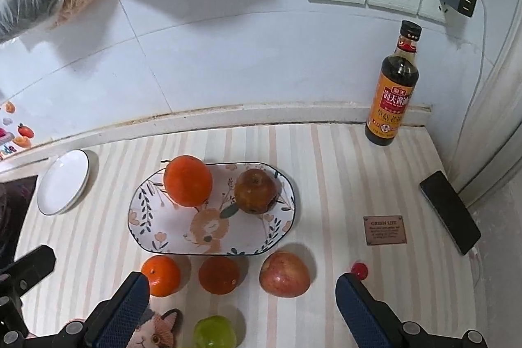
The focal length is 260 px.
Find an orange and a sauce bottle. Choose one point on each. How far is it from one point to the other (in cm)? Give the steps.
Orange: pixel (187, 177), depth ≈ 35.9 cm
Sauce bottle: pixel (399, 73), depth ≈ 28.6 cm
Difference in the image plane ≈ 34.8 cm
Depth difference = 35.9 - 28.6 = 7.3 cm
Straight-line distance = √(difference in the image plane² + depth difference²) = √(34.8² + 7.3²) = 35.6 cm
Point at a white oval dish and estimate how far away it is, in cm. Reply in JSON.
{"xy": [64, 181], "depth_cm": 49.6}
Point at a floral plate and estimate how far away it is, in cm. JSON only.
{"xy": [214, 227], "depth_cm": 39.2}
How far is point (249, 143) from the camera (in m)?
0.464
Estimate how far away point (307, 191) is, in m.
0.404
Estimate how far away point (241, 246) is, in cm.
36.3
